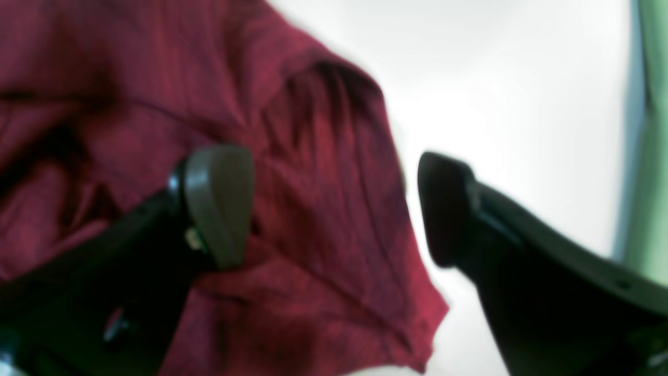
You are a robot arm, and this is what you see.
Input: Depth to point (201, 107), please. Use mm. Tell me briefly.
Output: Relative to the camera, point (201, 107) sits at a depth of 91 mm.
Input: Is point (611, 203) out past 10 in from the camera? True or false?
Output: False.
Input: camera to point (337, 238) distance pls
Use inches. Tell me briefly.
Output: Point (337, 238) sits 4.0 in from the camera.
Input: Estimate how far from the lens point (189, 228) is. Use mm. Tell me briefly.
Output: The distance between the lens and point (189, 228) is 71 mm.
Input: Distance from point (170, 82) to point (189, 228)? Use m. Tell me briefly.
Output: The direct distance between point (189, 228) and point (170, 82) works out to 0.050 m.
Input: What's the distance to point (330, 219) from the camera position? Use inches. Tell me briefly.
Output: The range from the camera to point (330, 219) is 3.9 in.
